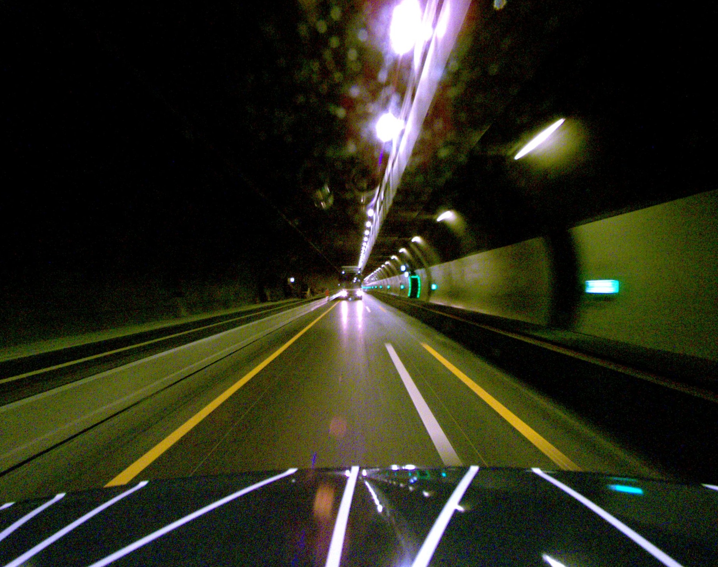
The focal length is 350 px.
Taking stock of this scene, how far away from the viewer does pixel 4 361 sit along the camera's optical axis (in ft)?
28.7

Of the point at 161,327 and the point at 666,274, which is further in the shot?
the point at 161,327

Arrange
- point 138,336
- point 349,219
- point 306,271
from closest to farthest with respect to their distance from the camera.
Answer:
1. point 138,336
2. point 349,219
3. point 306,271

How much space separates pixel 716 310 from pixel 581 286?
379 cm

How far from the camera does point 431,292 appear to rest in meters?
30.7

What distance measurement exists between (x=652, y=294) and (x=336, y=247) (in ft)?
172

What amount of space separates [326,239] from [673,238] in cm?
4200

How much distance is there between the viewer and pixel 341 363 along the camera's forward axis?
7.60 meters

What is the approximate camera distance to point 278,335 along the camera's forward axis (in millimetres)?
12566

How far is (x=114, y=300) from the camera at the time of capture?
15.1 meters

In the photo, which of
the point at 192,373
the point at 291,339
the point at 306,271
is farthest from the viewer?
the point at 306,271

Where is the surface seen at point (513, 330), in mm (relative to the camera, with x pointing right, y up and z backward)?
(5228, -1586, -11915)

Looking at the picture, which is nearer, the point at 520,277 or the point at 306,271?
the point at 520,277

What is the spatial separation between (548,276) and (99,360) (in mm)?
13354

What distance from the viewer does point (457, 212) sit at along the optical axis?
16.7m

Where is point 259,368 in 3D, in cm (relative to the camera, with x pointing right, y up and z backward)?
(-211, -180, -745)

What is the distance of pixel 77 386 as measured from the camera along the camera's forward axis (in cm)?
646

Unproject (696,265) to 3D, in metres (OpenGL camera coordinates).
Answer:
(6.26, 0.33, -6.59)

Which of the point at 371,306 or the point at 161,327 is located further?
the point at 371,306

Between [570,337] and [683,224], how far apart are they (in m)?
4.35

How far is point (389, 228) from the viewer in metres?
22.0

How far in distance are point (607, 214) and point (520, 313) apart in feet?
18.8

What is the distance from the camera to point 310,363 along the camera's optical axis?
7.73 meters
